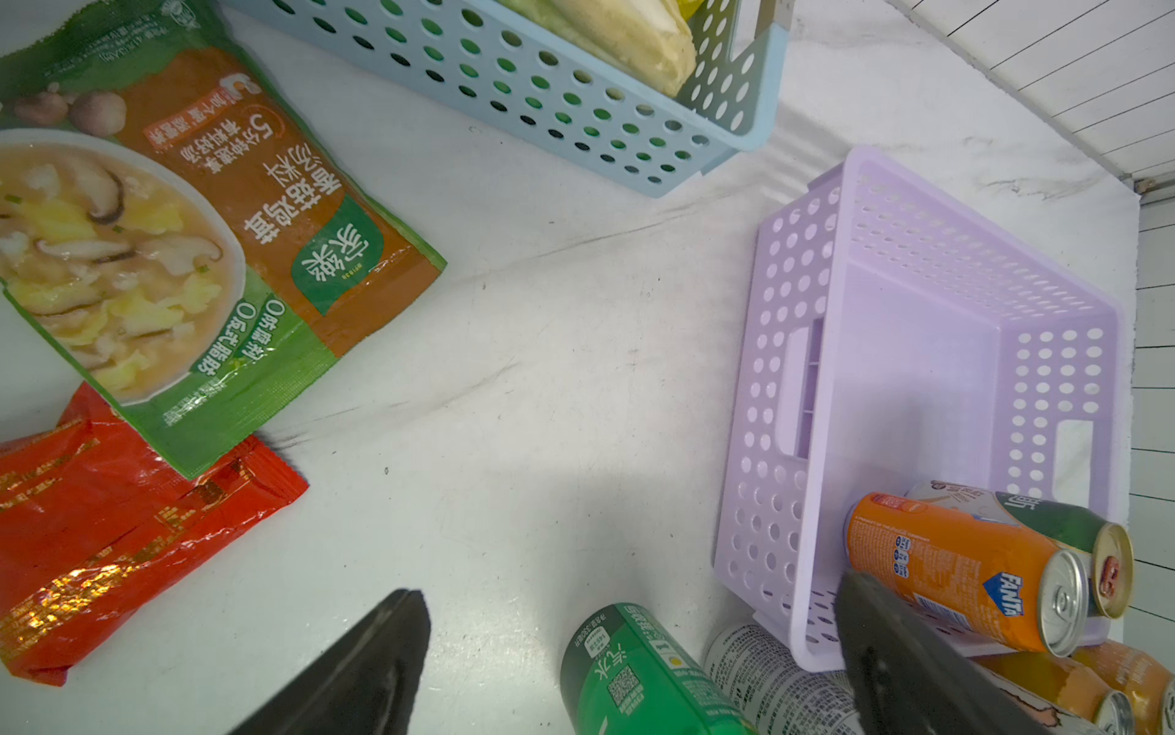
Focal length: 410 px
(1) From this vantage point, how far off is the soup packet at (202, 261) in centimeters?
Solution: 16.1
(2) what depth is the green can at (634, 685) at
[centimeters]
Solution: 18.3
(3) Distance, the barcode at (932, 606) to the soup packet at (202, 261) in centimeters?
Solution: 40.9
